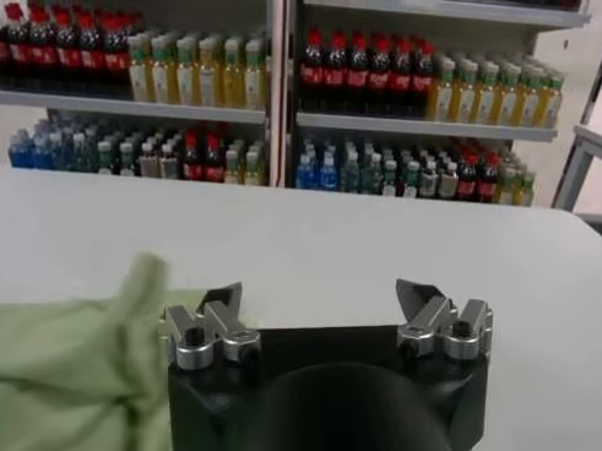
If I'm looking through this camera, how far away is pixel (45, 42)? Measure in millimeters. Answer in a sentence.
The distance between the lens and pixel (45, 42) is 1294 millimeters.
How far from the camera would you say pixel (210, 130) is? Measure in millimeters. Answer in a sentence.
Pixel (210, 130) appears at a camera distance of 1491 millimeters.
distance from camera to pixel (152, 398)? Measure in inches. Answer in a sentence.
Pixel (152, 398) lies at roughly 10.4 inches from the camera.
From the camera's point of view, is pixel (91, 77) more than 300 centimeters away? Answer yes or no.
no
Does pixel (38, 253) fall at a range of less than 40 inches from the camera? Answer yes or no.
yes
